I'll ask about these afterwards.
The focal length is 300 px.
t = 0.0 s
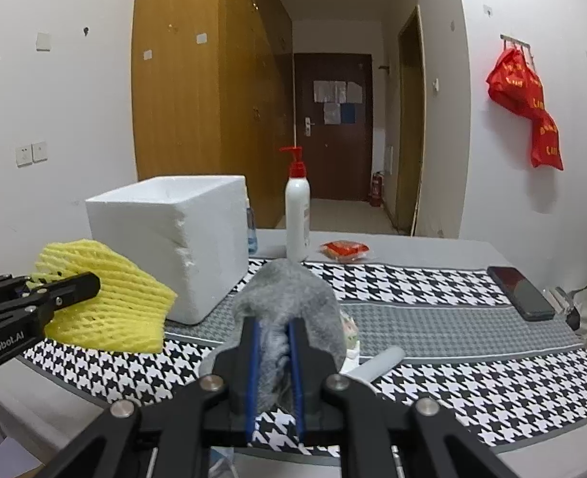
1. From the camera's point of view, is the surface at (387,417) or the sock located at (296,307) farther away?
the sock located at (296,307)
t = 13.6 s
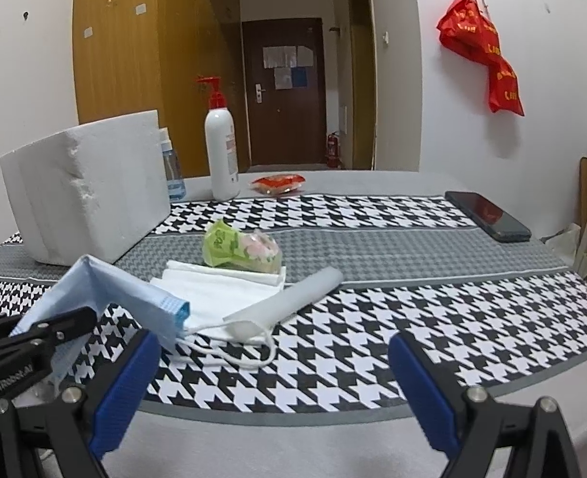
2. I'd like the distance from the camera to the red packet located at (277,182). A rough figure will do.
466 millimetres
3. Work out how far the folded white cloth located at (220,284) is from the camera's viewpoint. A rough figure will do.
249 millimetres
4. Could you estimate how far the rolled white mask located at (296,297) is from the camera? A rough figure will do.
224 millimetres
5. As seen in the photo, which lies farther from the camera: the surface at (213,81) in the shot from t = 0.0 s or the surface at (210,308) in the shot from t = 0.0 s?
the surface at (213,81) in the shot from t = 0.0 s
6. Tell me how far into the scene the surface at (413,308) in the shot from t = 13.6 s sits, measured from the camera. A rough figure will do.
221 millimetres
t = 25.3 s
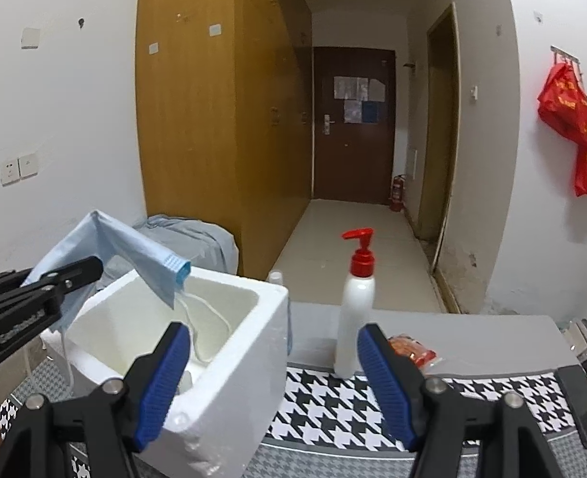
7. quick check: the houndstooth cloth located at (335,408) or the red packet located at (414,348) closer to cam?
the houndstooth cloth
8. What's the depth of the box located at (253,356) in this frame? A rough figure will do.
211 millimetres
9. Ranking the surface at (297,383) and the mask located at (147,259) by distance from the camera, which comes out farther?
the surface at (297,383)
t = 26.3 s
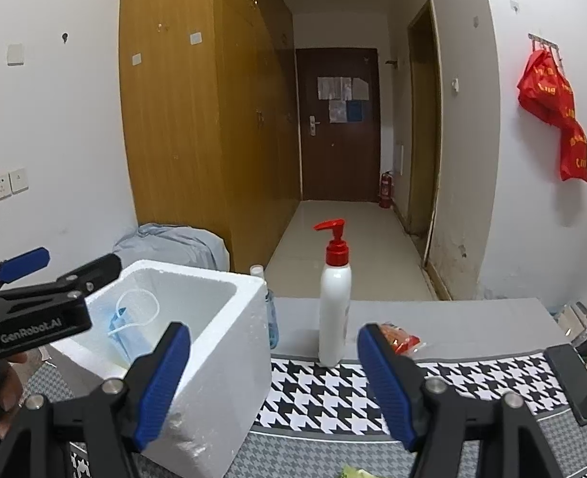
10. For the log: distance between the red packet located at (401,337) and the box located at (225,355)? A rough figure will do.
278 millimetres
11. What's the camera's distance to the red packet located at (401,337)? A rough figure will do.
389 millimetres
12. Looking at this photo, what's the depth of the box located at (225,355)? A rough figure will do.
218 millimetres
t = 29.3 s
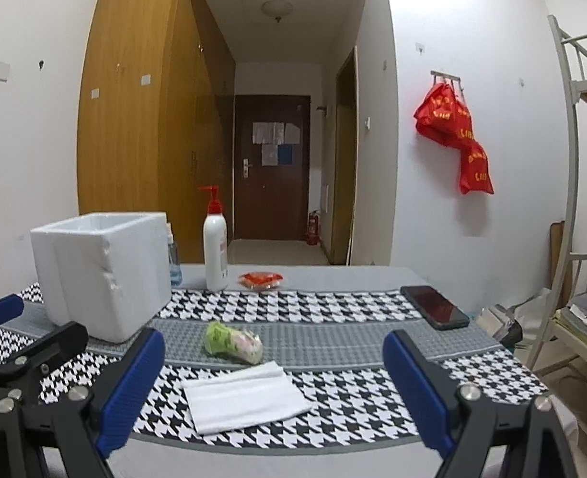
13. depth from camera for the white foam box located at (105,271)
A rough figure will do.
321 millimetres
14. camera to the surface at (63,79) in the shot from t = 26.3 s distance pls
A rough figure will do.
860 millimetres
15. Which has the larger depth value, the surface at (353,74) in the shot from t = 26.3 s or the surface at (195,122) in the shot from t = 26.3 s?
the surface at (353,74) in the shot from t = 26.3 s
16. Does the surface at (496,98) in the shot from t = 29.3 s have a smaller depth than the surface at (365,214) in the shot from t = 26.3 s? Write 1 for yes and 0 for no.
1
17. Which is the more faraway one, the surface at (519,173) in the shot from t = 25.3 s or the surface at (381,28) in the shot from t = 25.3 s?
the surface at (381,28) in the shot from t = 25.3 s
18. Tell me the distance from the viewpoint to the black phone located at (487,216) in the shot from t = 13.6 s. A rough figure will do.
361 millimetres
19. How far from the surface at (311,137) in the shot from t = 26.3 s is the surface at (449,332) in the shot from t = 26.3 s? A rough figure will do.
3562 millimetres
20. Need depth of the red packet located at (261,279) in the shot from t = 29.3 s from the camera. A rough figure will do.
570 millimetres
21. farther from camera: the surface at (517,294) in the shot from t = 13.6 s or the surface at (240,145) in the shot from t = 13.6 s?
the surface at (240,145) in the shot from t = 13.6 s
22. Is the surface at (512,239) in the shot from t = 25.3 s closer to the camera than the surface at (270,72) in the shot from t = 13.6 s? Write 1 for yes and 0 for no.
1
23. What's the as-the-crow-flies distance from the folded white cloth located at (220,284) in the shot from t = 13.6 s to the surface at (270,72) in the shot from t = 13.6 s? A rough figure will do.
3885 millimetres
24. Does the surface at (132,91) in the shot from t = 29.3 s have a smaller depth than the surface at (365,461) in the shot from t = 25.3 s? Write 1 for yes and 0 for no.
0
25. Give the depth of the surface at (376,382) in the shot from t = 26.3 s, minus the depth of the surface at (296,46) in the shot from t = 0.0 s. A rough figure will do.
-3304 millimetres
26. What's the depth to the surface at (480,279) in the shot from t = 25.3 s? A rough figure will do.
1293 millimetres
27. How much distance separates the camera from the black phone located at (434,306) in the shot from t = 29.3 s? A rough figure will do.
478 millimetres
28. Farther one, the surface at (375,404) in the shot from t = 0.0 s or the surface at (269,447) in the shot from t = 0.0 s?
the surface at (269,447) in the shot from t = 0.0 s
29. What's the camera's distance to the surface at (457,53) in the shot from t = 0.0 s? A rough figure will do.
1154 millimetres
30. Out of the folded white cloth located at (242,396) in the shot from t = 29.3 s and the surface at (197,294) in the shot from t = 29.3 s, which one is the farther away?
the surface at (197,294) in the shot from t = 29.3 s
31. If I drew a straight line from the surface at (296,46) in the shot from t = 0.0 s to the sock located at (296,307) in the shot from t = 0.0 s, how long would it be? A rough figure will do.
4220 millimetres
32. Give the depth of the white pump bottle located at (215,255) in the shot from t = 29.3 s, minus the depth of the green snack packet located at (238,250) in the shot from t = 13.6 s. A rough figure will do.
278 millimetres
